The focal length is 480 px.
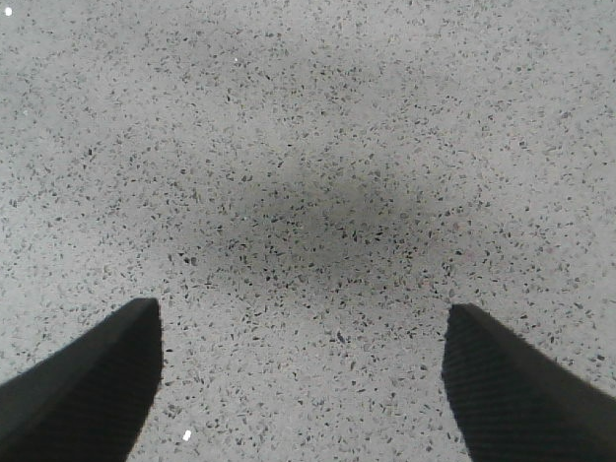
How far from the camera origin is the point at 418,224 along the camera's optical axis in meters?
0.247

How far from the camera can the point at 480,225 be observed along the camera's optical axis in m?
0.245

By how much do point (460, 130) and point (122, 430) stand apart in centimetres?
22.1

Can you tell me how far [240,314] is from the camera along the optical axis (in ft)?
0.782

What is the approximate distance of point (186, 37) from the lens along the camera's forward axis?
10.97 inches

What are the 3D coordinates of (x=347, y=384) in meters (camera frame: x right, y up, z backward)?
(0.018, -0.071, -0.228)

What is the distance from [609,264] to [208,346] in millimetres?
198

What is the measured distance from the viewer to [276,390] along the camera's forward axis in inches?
9.01

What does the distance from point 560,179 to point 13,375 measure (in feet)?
0.939

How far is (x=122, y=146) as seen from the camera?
0.862 feet

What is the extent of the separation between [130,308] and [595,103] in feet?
0.853

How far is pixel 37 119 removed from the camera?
0.267 m

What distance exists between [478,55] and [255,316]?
0.611 ft

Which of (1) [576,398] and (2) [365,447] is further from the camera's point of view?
(2) [365,447]

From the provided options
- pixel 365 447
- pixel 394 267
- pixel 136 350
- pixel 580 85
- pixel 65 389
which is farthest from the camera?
pixel 580 85

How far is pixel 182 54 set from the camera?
276mm

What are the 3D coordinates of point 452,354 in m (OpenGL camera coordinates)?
(0.033, -0.028, -0.113)

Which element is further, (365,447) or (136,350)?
(365,447)

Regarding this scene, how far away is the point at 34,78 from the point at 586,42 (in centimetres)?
30.9

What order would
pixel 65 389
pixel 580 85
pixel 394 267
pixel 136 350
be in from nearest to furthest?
pixel 65 389 < pixel 136 350 < pixel 394 267 < pixel 580 85

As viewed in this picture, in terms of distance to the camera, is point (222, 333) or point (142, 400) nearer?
point (142, 400)

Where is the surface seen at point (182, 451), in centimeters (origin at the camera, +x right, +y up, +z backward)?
(-5.7, -10.0, -22.4)

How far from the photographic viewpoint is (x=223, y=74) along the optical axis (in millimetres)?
272
